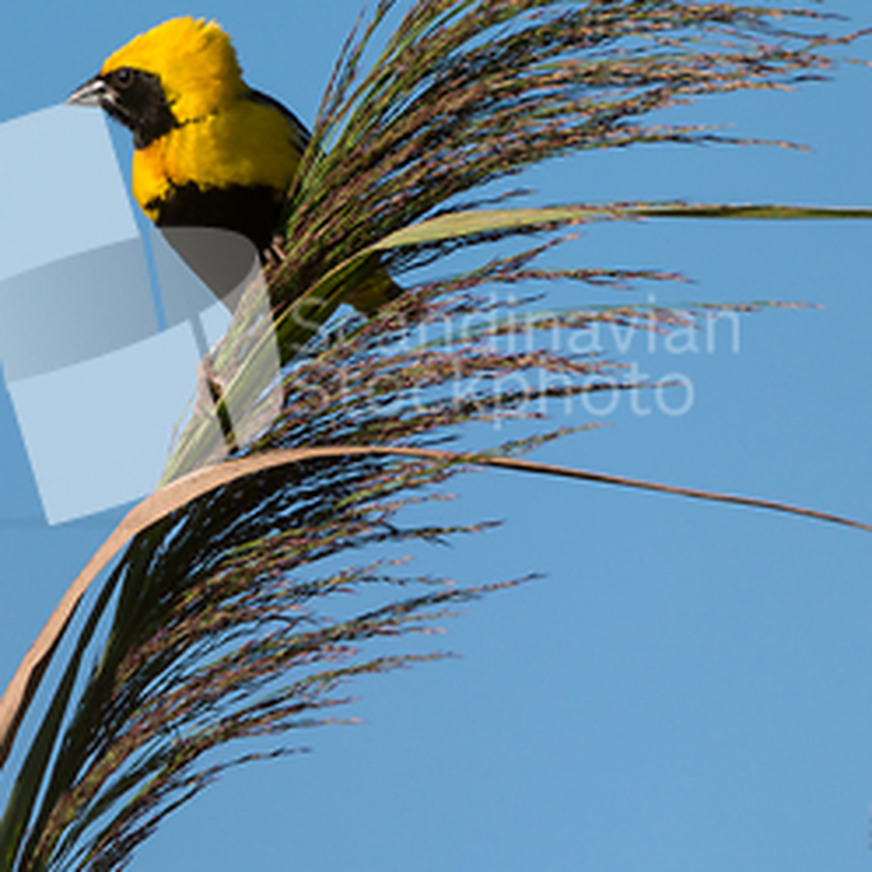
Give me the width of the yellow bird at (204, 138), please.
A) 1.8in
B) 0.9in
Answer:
A)
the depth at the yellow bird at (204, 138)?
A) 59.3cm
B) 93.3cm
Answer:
A)
